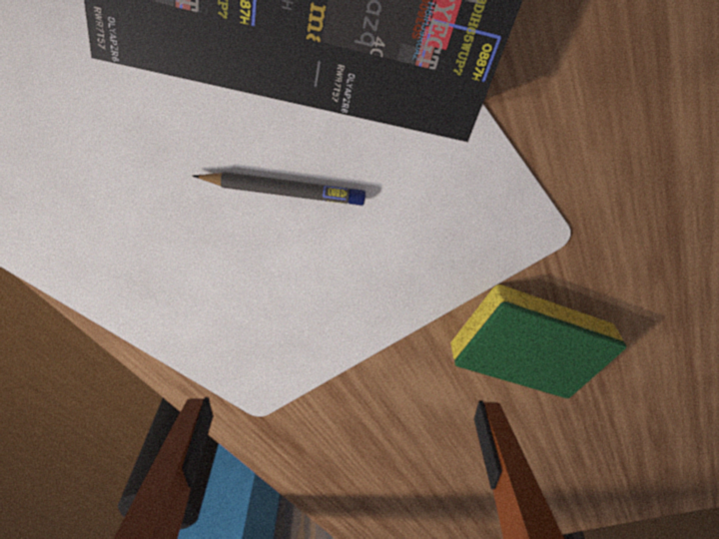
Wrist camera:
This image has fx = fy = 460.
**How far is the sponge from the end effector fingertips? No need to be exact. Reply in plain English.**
roughly 0.24 meters

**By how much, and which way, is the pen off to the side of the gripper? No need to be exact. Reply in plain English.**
For the pen: 0.04 meters to the left.

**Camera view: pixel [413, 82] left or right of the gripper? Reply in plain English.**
Easy: right.

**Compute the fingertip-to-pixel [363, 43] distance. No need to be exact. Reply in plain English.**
Estimated at 0.16 meters.

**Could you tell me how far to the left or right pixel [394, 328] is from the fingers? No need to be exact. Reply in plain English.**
Probably 0.03 meters to the right.

